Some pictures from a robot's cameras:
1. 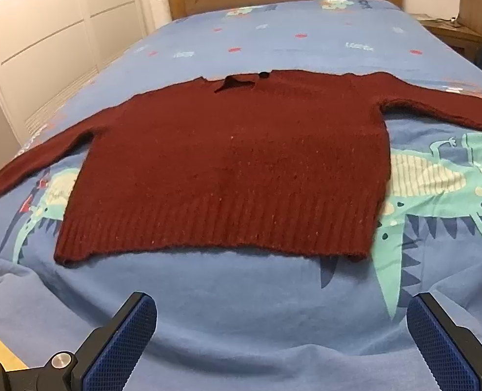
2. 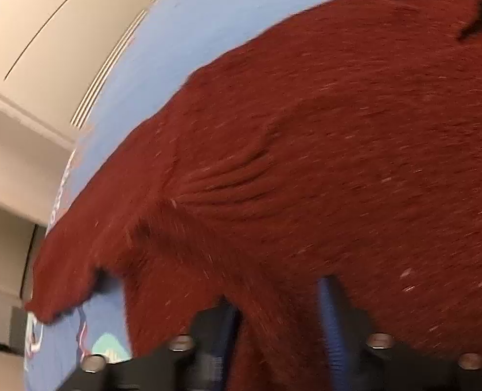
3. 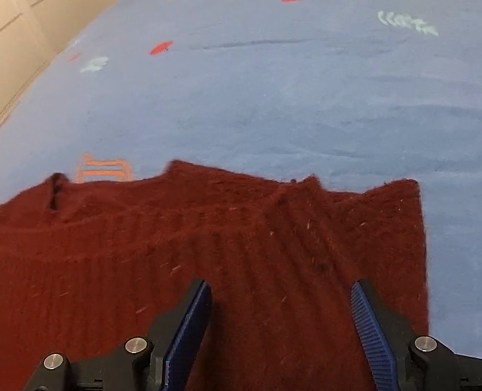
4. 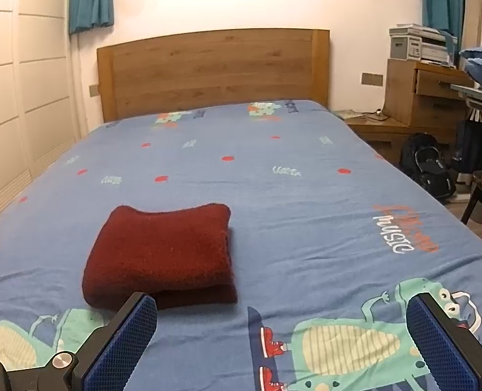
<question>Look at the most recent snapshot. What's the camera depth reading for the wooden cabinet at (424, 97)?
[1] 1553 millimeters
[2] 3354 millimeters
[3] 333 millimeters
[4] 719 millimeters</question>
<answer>1</answer>
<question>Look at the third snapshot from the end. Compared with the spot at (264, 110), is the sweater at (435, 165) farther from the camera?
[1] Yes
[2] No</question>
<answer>2</answer>
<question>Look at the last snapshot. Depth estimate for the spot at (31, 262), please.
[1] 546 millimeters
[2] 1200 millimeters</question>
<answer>1</answer>
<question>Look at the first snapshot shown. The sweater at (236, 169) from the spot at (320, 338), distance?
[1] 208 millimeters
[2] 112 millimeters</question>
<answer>1</answer>
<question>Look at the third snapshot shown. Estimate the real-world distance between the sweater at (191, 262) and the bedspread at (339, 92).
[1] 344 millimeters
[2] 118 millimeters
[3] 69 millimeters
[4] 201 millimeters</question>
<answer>4</answer>
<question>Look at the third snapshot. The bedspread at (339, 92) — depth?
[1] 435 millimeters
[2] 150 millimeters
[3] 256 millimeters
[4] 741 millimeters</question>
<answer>3</answer>
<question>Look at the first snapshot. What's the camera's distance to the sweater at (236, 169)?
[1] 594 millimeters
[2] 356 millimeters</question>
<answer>2</answer>
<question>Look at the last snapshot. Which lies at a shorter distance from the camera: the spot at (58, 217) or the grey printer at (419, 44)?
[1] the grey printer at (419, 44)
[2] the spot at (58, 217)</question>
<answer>2</answer>
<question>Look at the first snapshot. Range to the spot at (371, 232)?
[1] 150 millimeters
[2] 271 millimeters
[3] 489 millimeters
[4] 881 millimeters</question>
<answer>2</answer>
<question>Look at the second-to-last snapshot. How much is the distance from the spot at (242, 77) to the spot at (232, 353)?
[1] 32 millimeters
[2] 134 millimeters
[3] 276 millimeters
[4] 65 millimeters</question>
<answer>3</answer>
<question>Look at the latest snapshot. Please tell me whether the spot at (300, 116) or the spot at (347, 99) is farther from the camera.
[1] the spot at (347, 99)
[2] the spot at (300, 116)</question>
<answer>1</answer>
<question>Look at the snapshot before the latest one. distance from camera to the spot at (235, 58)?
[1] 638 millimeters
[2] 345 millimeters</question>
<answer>2</answer>
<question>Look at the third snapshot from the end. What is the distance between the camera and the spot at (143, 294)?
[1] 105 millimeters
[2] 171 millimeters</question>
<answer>2</answer>
